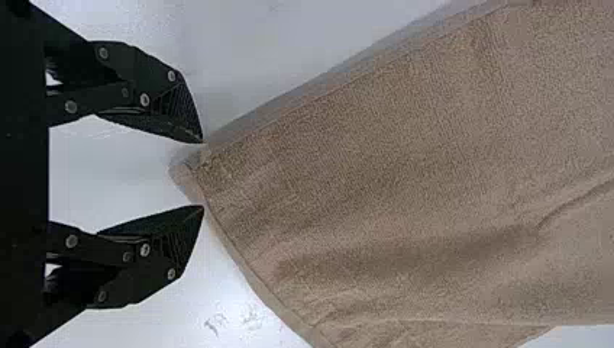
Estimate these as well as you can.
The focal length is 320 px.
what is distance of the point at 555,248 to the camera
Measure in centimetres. 26.1cm
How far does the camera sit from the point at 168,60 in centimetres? 19.1cm
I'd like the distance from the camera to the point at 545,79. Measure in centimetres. 21.5cm
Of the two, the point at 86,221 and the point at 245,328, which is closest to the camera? the point at 86,221
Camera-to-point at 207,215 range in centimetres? 22.2cm
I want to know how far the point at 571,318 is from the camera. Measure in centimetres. 28.8cm
